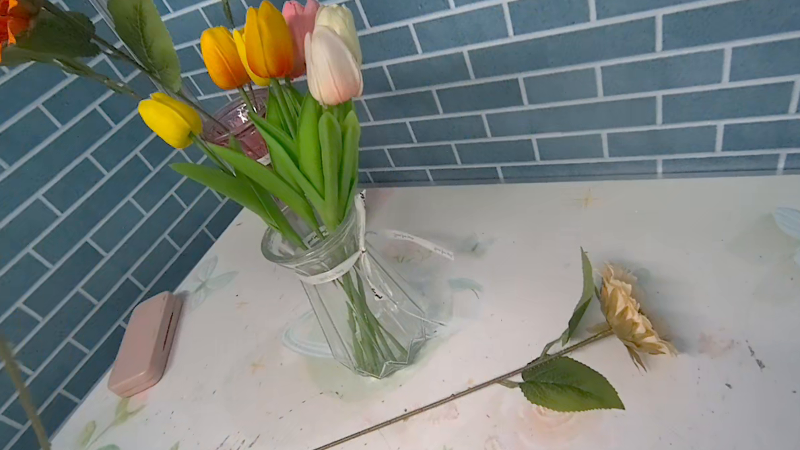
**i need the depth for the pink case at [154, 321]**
Its depth is about 68.1 centimetres.

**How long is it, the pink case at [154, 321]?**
Estimated 15.3 centimetres.

